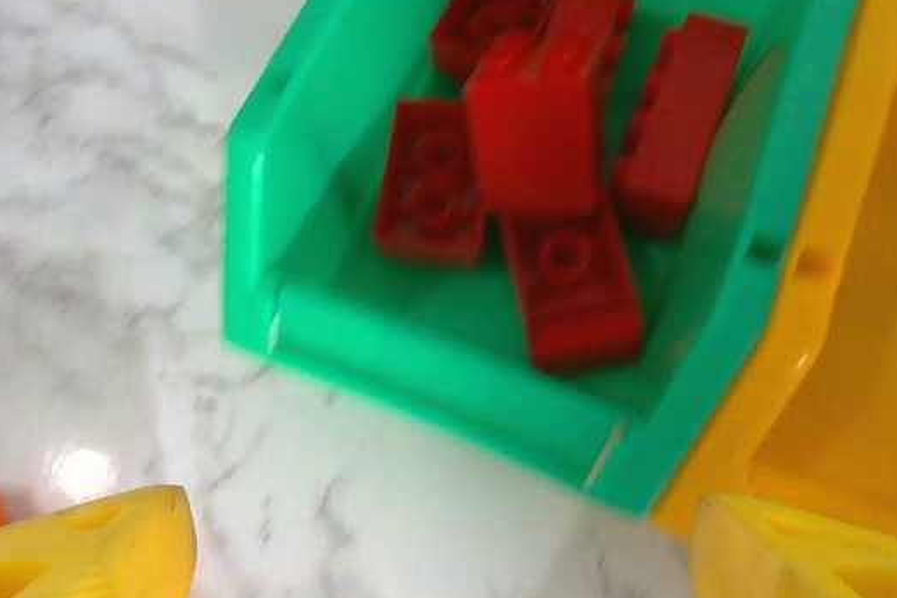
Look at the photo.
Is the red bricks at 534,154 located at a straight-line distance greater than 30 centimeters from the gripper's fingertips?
no
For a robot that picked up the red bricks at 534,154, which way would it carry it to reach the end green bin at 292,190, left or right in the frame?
left
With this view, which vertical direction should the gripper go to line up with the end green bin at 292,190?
up
